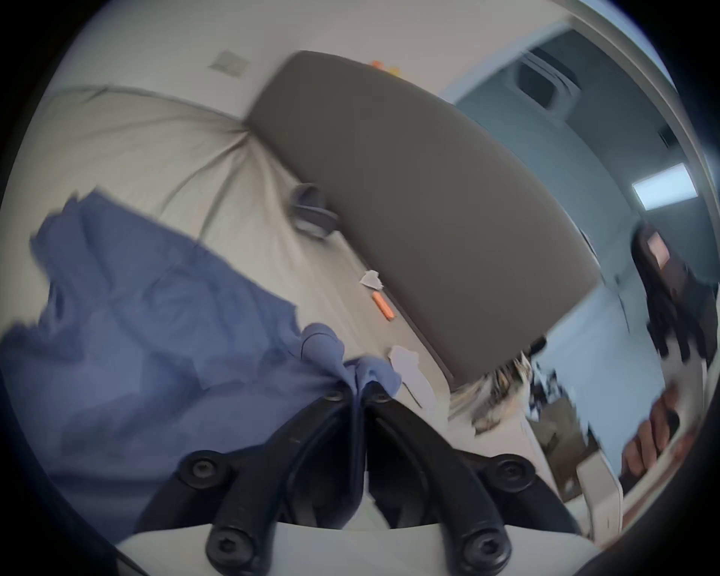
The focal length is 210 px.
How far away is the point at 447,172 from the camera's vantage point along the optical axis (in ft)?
1.396

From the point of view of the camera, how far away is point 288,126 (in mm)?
617

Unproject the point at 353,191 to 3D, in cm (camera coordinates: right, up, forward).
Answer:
(-1.8, 26.7, 54.2)

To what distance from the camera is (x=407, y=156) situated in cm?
45.7

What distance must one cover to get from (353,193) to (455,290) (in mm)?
366

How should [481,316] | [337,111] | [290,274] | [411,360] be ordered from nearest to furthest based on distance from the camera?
[290,274] < [411,360] < [481,316] < [337,111]

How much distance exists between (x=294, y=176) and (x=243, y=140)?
0.231 metres

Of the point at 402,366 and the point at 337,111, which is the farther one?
the point at 337,111

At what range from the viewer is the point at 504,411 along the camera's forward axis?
0.442 metres

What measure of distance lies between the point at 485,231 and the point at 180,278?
53.6cm

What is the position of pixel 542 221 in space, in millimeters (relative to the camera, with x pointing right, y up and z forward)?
(405, 151, 346)

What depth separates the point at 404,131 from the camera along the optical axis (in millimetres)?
445

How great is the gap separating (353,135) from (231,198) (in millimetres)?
393

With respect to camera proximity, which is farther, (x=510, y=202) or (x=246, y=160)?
(x=246, y=160)

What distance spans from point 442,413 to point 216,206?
0.573 m

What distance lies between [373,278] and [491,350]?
0.339 m

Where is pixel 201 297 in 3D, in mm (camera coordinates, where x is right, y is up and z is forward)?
(-157, -8, 173)

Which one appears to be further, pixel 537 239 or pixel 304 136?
pixel 304 136

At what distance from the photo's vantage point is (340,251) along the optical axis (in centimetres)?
49.9

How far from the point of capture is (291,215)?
0.438 metres

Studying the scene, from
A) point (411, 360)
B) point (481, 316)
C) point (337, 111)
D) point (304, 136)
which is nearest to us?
point (411, 360)

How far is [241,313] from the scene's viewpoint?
19.8 centimetres

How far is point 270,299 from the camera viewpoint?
24.2cm
